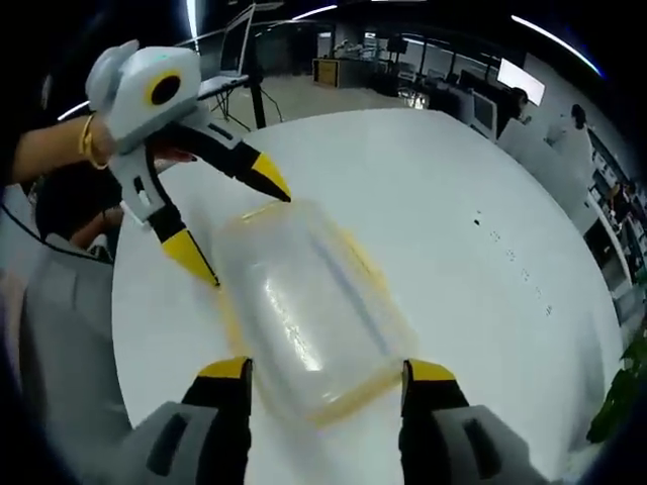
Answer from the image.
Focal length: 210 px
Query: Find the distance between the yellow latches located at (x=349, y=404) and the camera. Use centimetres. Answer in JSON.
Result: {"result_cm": 14.9}
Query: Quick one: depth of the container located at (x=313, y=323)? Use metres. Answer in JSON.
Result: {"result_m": 0.186}
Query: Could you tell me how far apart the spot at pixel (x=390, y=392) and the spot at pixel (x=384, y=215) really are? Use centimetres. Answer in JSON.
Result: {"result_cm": 22.2}
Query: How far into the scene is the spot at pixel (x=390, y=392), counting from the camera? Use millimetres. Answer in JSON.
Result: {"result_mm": 160}
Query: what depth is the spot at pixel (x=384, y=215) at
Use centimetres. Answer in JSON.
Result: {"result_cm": 28.4}
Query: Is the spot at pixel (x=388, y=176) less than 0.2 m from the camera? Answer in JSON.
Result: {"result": false}
